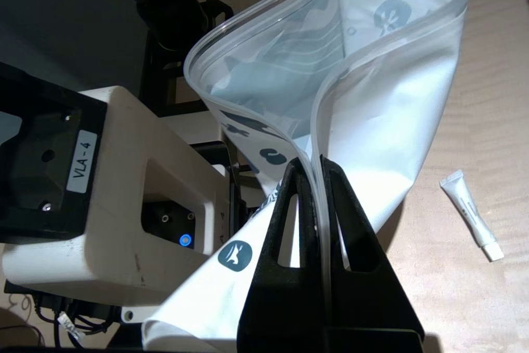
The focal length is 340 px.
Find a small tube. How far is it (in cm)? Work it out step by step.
Location: (452, 184)
Endpoints: (449, 175), (492, 261)
Span in pixels = sqrt((492 - 449)**2 + (261 - 175)**2) = 96 px
Actual span ~ 7.2 cm
Depth = focal length * actual span / span in pixels = 340 * 7.2 / 96 = 25.5 cm
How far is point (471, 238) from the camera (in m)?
0.262
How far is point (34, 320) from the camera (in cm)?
124.3
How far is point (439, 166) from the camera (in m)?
0.288
